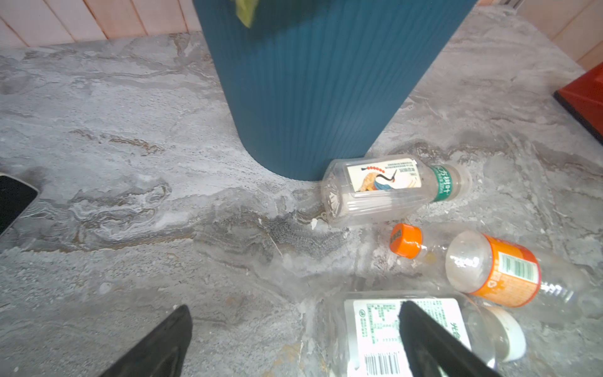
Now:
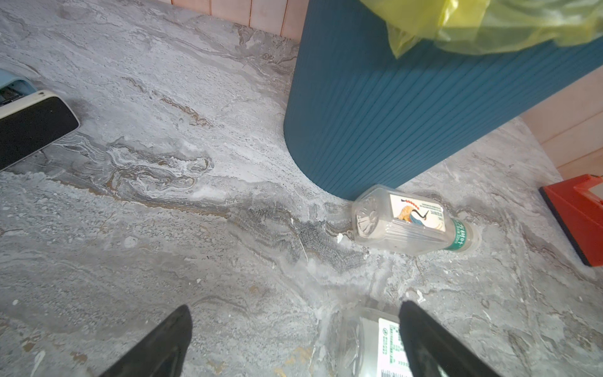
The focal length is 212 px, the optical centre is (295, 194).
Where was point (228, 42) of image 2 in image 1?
[166, 57]
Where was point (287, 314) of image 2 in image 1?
[268, 317]
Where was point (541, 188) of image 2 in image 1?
[555, 93]
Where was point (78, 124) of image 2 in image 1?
[37, 192]
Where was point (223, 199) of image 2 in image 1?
[186, 220]
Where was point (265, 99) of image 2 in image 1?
[213, 103]
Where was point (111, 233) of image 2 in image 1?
[86, 285]
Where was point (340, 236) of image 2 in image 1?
[314, 221]
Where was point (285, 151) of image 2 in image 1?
[243, 151]
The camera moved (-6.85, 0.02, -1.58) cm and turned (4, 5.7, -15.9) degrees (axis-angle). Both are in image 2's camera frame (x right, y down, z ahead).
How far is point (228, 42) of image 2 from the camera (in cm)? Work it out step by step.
Same point in image 1: (166, 57)
Lens distortion: small, but non-square pixels can throw off triangulation
Depth ≈ 35.3 cm
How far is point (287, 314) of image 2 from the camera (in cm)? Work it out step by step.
Same point in image 1: (268, 317)
Lens distortion: small, but non-square pixels can throw off triangulation
Depth ≈ 20.7 cm
